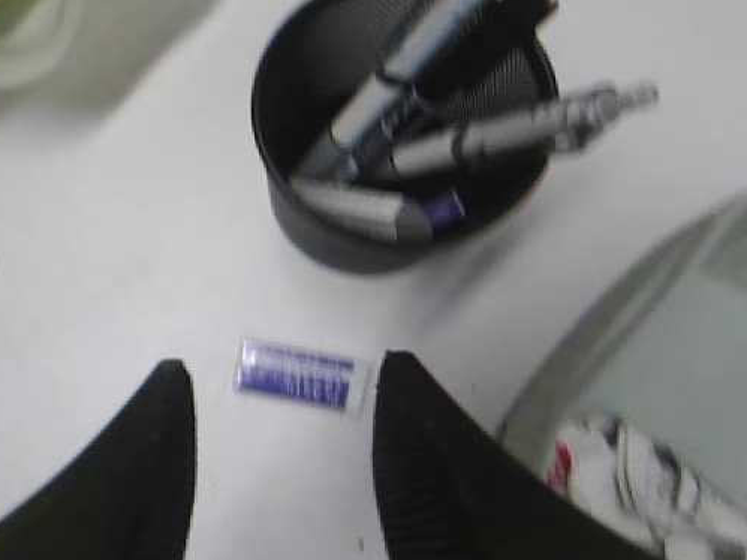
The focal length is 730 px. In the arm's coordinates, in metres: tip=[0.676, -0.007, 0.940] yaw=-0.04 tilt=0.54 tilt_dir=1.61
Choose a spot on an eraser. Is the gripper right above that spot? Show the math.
Eraser: pixel (301, 373)
Spot straight below the gripper: (301, 374)
Gap right in the picture ≈ 0.000 m
Gap up in the picture ≈ 0.000 m
Picture right, in the arm's axes = (cos(yaw), sin(yaw)) = (cos(-0.04), sin(-0.04)) = (0.999, -0.040)
Picture up, in the arm's axes = (-sin(yaw), cos(yaw)) = (0.040, 0.999)
Move = gap right · picture right + gap up · picture up = 0.000 · (0.999, -0.040) + 0.000 · (0.040, 0.999) = (0.000, 0.000) m
Goal = tip + move = (0.676, -0.007) + (0.000, 0.000) = (0.676, -0.007) m
Distance to move = √(0.000² + 0.000²) = 0.000 m
Lined up (within 0.02 m)? 0.000 < 0.02, so yes
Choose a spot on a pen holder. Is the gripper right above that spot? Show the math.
Pen holder: pixel (406, 123)
Spot straight below the gripper: (301, 374)
Gap right in the picture ≈ 0.033 m
Gap up in the picture ≈ 0.076 m
Picture right, in the arm's axes = (cos(yaw), sin(yaw)) = (cos(-0.04), sin(-0.04)) = (0.999, -0.040)
Picture up, in the arm's axes = (-sin(yaw), cos(yaw)) = (0.040, 0.999)
Move = gap right · picture right + gap up · picture up = 0.033 · (0.999, -0.040) + 0.076 · (0.040, 0.999) = (0.036, 0.075) m
Goal = tip + move = (0.676, -0.007) + (0.036, 0.075) = (0.712, 0.068) m
Distance to move = √(0.036² + 0.075²) = 0.083 m
Lined up (within 0.02 m)? 0.083 ≥ 0.02, so no
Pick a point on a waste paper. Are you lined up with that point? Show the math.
Waste paper: pixel (630, 490)
Spot straight below the gripper: (301, 374)
Gap right in the picture ≈ 0.109 m
Gap up in the picture ≈ -0.038 m
Picture right, in the arm's axes = (cos(yaw), sin(yaw)) = (cos(-0.04), sin(-0.04)) = (0.999, -0.040)
Picture up, in the arm's axes = (-sin(yaw), cos(yaw)) = (0.040, 0.999)
Move = gap right · picture right + gap up · picture up = 0.109 · (0.999, -0.040) + (-0.038) · (0.040, 0.999) = (0.107, -0.042) m
Goal = tip + move = (0.676, -0.007) + (0.107, -0.042) = (0.783, -0.049) m
Distance to move = √(0.107² + (-0.042)²) = 0.115 m
Lined up (within 0.02 m)? 0.115 ≥ 0.02, so no
